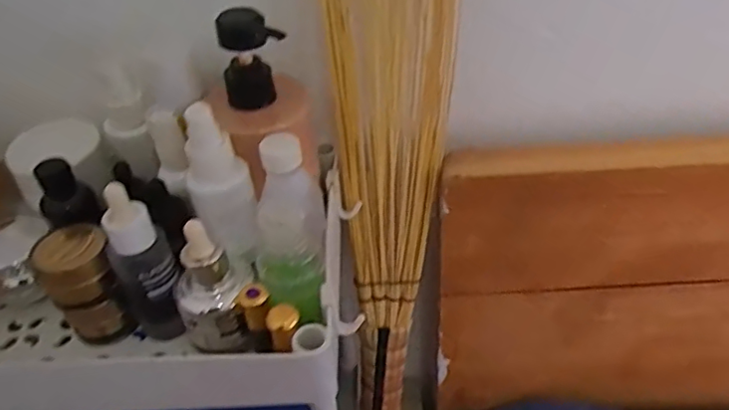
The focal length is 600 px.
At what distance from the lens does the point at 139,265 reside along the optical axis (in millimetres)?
351

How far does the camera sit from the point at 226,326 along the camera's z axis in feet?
1.16

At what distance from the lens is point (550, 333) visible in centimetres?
53.5

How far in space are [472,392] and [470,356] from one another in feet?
0.20

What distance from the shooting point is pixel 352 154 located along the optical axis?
419 millimetres

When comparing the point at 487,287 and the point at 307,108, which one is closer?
the point at 307,108

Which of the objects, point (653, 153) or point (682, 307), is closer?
point (653, 153)

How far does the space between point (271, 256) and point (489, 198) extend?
169mm

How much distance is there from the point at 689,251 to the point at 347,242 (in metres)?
0.26

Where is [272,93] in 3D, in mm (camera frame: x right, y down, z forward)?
(-58, -71, 382)

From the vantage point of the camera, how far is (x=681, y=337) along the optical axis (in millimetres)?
542

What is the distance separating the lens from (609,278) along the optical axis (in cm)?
48.2

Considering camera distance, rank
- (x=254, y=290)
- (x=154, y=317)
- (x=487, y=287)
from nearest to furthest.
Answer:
1. (x=254, y=290)
2. (x=154, y=317)
3. (x=487, y=287)

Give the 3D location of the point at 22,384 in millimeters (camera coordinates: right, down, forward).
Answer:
(-192, 101, 338)

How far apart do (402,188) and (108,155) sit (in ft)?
0.68

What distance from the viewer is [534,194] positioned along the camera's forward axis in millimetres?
432

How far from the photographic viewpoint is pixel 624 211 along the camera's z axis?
440 millimetres

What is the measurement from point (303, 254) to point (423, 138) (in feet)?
0.43

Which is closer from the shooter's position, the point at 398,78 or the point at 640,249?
the point at 398,78

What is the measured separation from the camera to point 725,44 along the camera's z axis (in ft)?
1.94

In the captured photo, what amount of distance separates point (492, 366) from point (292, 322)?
0.30 m

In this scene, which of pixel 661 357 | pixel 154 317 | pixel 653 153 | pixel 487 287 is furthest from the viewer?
pixel 661 357

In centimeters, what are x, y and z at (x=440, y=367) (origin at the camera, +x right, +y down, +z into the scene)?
(7.1, 15.1, 56.0)
